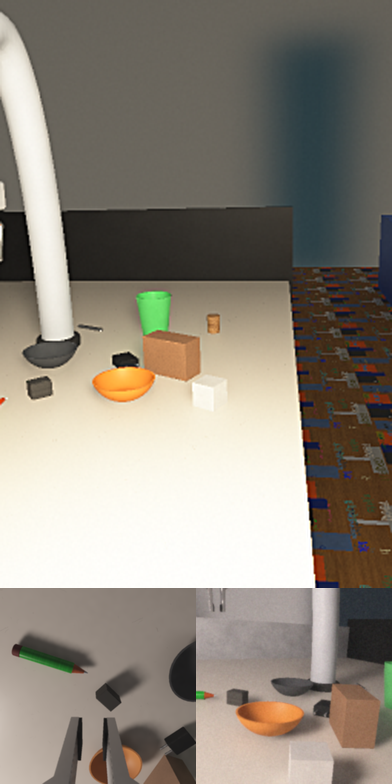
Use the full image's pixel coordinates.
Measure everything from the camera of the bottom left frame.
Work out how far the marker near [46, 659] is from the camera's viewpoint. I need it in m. ~0.254 m
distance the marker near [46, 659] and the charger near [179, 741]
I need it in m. ~0.277 m
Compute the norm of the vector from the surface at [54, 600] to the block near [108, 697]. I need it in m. ~0.158 m
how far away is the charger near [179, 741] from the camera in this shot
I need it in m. ~0.323 m
